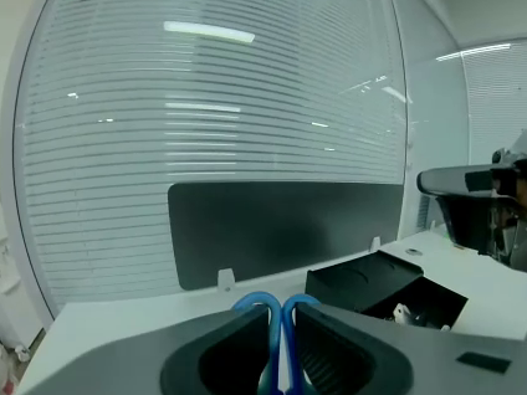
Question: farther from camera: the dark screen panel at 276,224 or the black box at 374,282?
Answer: The dark screen panel is more distant.

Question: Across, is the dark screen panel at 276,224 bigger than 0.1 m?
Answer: Yep

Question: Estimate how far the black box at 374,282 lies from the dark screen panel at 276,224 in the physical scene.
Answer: Close to 25 cm.

